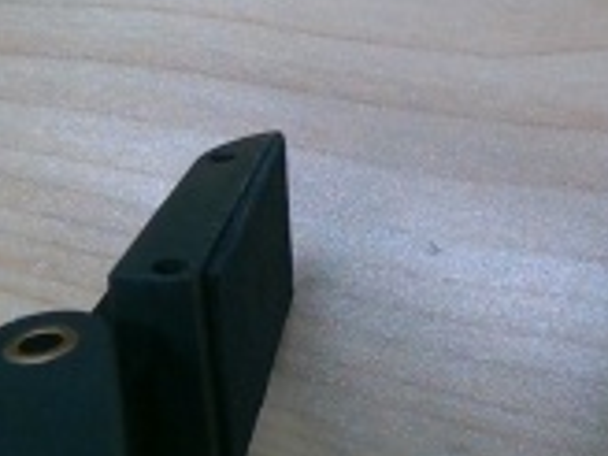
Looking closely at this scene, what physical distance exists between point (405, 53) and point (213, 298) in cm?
6.7

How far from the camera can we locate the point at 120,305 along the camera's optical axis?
0.07 meters

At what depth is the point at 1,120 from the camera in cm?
12.7

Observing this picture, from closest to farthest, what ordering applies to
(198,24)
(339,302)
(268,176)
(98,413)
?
(98,413) → (268,176) → (339,302) → (198,24)

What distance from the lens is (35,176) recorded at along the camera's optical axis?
0.12 meters

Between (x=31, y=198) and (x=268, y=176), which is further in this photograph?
(x=31, y=198)

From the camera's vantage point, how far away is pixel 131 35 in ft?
0.43

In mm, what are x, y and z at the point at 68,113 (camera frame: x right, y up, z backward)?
(-35, 17, -126)

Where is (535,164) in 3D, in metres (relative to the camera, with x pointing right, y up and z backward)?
(0.033, 0.009, -0.112)

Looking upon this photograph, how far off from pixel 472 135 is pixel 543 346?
3.3cm

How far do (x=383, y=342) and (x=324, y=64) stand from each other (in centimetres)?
4.5

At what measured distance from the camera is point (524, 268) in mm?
106

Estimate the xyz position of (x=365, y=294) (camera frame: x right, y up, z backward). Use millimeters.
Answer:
(8, -9, -108)

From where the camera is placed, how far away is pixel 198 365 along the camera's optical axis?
0.07 metres

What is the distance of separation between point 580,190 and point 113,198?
66 millimetres

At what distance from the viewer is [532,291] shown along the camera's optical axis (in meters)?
0.10

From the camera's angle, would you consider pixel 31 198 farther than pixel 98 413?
Yes

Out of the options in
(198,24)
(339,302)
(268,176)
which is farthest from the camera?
(198,24)

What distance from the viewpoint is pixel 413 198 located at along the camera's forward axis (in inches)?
4.42

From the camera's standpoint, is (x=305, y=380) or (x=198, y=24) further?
(x=198, y=24)

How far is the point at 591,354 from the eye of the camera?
10.0 cm
